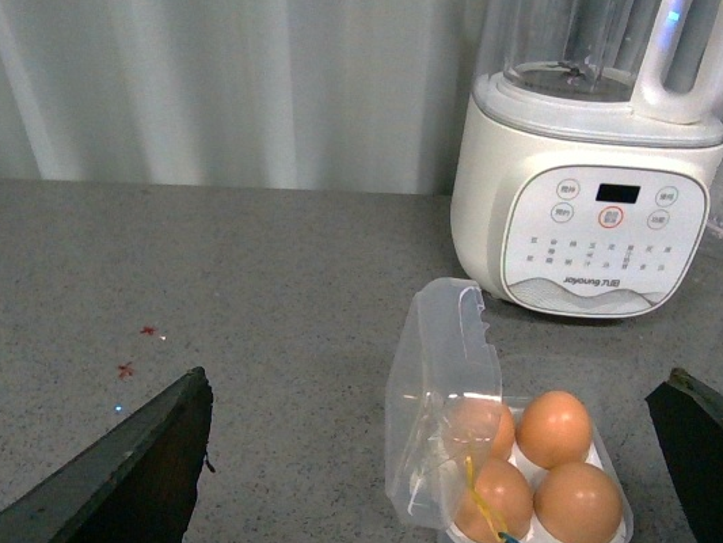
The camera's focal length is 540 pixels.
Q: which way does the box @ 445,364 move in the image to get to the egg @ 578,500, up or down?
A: down
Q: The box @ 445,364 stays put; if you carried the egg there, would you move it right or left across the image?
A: left
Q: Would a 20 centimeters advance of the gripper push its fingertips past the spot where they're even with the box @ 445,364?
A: Yes
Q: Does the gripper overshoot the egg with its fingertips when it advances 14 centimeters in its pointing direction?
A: Yes
